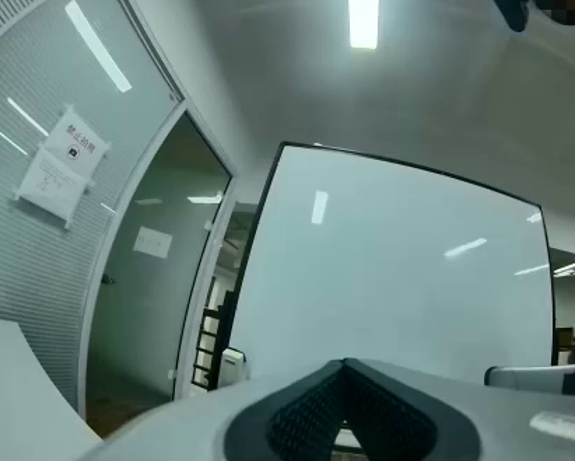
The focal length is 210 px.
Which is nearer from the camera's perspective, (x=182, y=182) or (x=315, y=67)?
(x=182, y=182)

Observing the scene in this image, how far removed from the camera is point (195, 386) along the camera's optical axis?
183.0 centimetres

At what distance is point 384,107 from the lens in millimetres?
2060

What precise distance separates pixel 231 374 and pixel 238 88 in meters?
2.405

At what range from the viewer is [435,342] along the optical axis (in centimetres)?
44.7

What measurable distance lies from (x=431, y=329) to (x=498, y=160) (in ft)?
9.491

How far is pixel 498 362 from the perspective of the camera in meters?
0.368

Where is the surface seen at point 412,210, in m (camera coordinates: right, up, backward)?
(0.401, 0.074, -0.614)

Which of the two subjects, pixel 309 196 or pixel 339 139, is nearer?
pixel 309 196

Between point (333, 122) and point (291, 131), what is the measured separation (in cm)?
54.4

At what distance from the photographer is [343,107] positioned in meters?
2.230

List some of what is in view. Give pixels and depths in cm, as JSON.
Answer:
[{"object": "box", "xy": [231, 360], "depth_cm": 46.8}, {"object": "whiteboard", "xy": [399, 282], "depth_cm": 53.5}]

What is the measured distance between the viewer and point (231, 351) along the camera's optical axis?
490 mm

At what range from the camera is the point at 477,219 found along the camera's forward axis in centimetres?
56.5

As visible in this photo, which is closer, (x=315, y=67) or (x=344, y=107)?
(x=315, y=67)

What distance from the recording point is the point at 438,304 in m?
0.487

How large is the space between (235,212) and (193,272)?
2.907 feet

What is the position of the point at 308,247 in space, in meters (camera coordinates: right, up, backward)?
(0.061, -0.049, -0.621)
